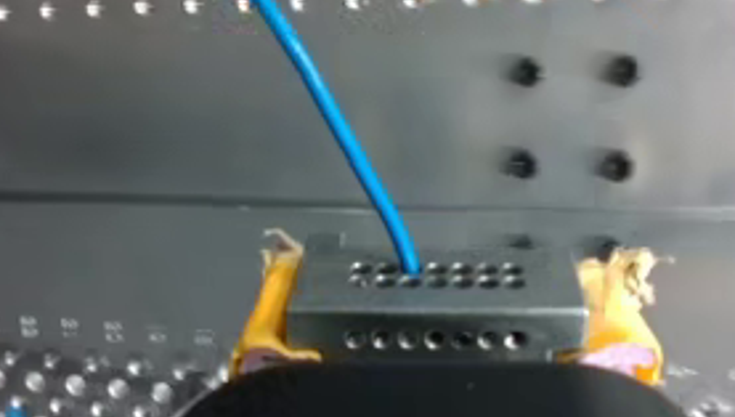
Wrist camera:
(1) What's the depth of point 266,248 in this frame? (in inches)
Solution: about 11.9 inches
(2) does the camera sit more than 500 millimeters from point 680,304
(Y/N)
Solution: N
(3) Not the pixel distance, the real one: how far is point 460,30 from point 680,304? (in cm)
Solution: about 11.7 centimeters
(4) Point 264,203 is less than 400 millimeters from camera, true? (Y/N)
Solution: Y
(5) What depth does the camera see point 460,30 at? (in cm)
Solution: about 26.3 centimeters
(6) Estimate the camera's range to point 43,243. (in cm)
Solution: about 33.3 centimeters
